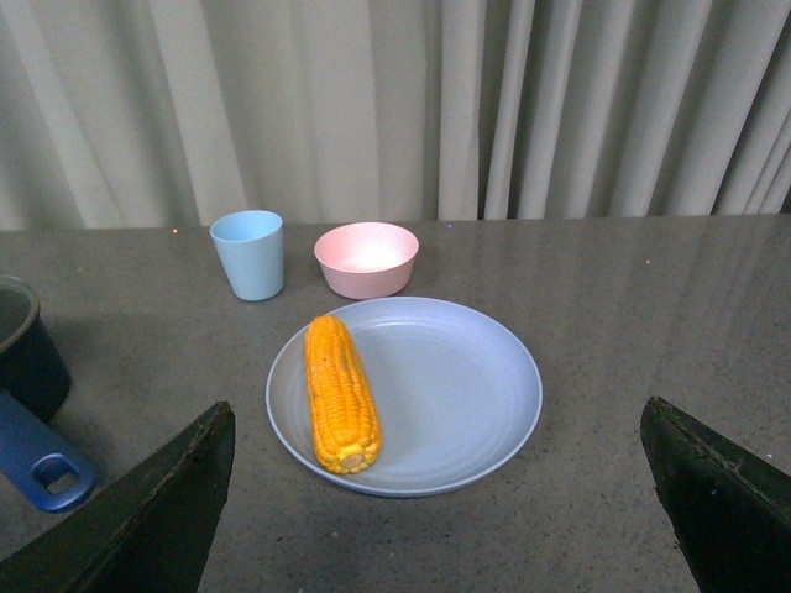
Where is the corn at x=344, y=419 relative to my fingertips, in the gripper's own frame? 44 mm to the left / 170 mm down / 178 mm forward.
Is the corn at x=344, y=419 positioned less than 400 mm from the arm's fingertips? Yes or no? Yes.
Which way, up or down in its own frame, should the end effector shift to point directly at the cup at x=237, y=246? Down.
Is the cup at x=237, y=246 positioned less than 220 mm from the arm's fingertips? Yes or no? No.
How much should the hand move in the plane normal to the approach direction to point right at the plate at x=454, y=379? 42 mm to the right / 203 mm down.
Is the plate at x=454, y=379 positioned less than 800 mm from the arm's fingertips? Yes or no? Yes.
